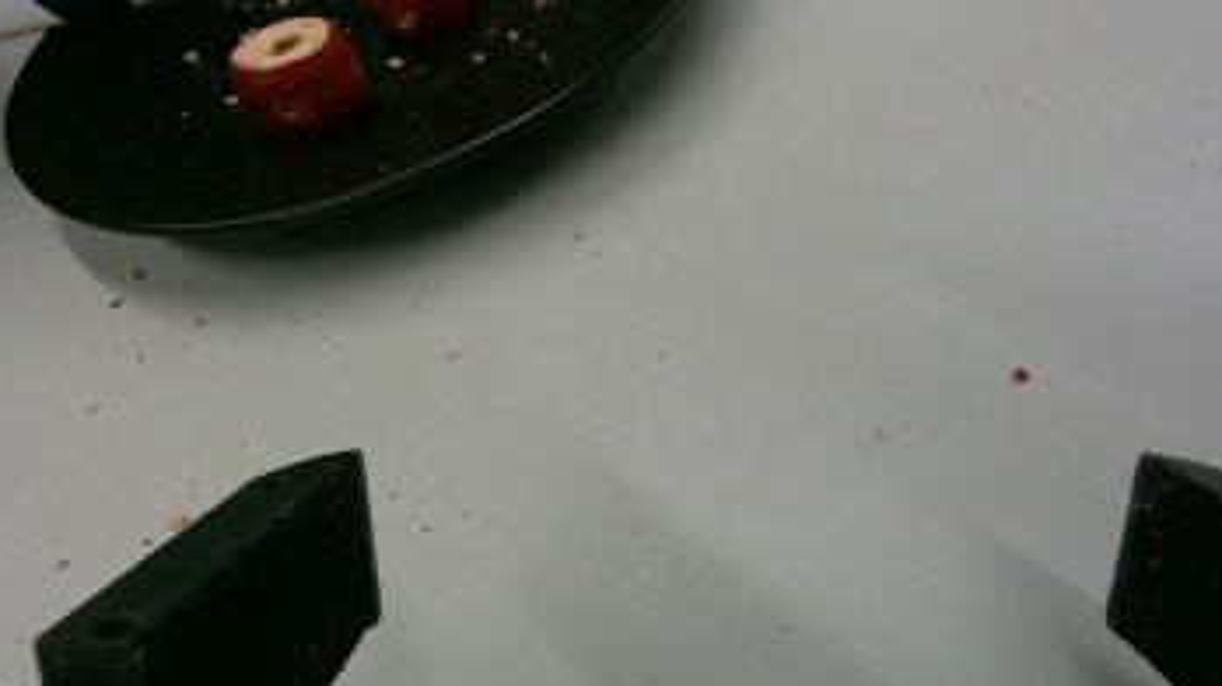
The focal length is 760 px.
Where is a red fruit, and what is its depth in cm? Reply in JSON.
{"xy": [299, 78], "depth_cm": 18.2}
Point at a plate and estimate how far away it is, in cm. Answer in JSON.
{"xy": [138, 152], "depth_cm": 19.8}
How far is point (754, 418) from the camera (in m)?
0.136
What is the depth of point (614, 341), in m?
0.152
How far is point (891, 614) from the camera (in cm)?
11.2
